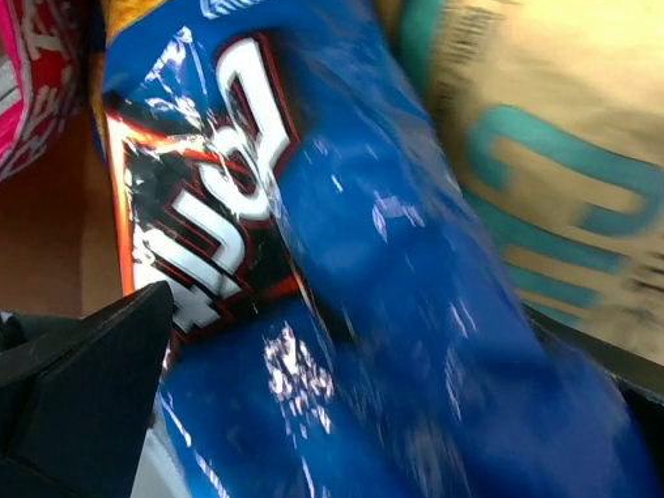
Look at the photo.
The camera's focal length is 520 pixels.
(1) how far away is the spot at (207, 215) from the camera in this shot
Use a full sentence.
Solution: The distance between the lens and the spot at (207, 215) is 134 mm.
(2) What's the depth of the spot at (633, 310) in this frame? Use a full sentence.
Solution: As far as I can tell, the spot at (633, 310) is 139 mm from the camera.
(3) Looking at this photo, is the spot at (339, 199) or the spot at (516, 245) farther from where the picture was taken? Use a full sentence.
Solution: Ranking the spot at (339, 199) and the spot at (516, 245) by depth, the farther comes out as the spot at (516, 245).
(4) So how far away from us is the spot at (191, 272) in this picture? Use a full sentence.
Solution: The image puts the spot at (191, 272) at a depth of 138 mm.
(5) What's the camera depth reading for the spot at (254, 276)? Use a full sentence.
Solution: From the viewpoint of this photo, the spot at (254, 276) is 133 mm away.
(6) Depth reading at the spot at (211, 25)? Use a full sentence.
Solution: The camera sees the spot at (211, 25) at a depth of 135 mm.
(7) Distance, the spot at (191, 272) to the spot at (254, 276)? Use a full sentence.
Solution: Going straight from the spot at (191, 272) to the spot at (254, 276) covers 18 mm.
